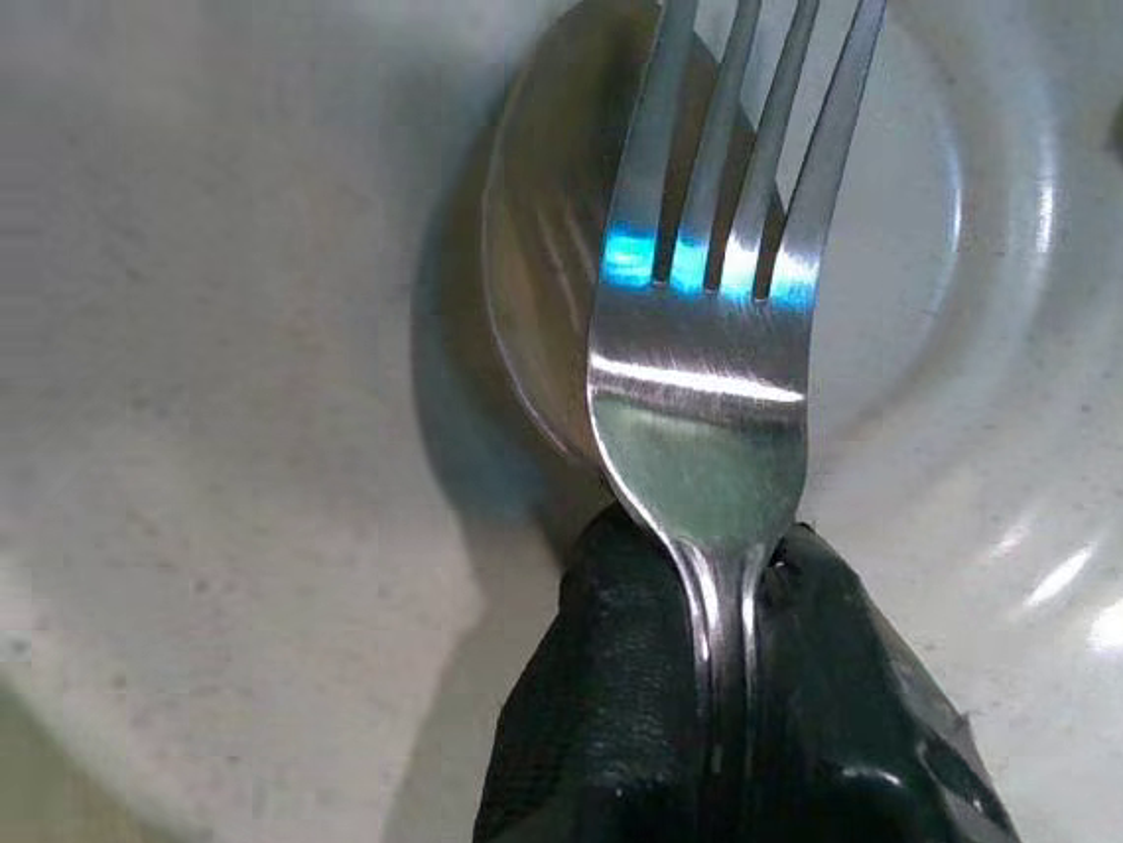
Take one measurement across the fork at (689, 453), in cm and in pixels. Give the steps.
Physical size ~ 2.4 cm
Opposite edges: (595, 438), (805, 472)
Size in the image = sqrt((805 - 595)**2 + (472 - 438)**2) = 213 px
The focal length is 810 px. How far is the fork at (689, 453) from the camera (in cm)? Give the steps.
Depth = focal length * physical size / size in the image = 810 * 2.4 / 213 = 9.1 cm
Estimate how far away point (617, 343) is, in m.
0.090
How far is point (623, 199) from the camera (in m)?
0.093
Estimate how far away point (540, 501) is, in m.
0.104
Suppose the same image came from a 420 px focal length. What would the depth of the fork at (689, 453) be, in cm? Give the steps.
Depth = focal length * physical size / size in the image = 420 * 2.4 / 213 = 4.7 cm
